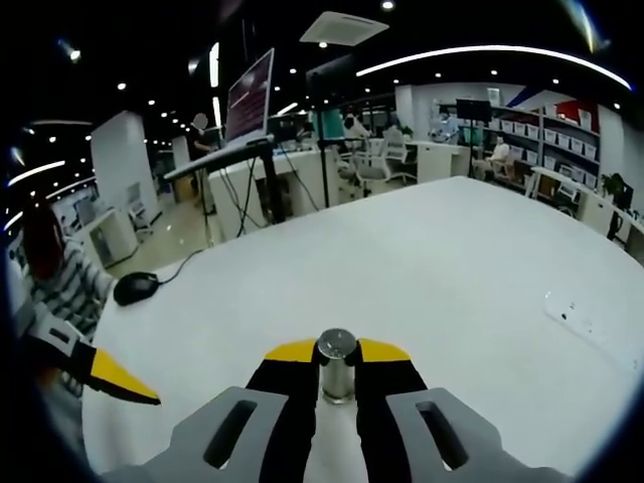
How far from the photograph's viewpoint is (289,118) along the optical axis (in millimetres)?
4395

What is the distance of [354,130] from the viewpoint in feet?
11.332

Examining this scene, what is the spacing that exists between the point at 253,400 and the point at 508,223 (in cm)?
51.1

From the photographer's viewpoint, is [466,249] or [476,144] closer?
[466,249]

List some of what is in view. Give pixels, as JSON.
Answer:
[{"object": "dark mouse", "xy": [136, 287]}, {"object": "white power strip", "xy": [589, 326]}]

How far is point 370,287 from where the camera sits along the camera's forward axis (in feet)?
0.783

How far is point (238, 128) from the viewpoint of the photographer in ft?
1.670

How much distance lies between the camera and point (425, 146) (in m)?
2.811

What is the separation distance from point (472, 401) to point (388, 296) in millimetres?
144

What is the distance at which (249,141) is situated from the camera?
389 millimetres

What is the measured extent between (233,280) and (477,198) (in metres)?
0.610

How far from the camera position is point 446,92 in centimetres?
378.9

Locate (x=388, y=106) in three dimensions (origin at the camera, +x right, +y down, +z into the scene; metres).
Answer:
(1.605, -3.999, 4.987)

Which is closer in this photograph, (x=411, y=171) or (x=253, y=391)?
(x=253, y=391)

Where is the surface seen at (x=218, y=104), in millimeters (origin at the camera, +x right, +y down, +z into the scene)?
(-2799, -3484, 3803)

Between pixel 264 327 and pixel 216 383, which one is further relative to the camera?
pixel 264 327

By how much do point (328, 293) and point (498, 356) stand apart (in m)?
0.194

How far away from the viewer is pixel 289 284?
10.05 inches
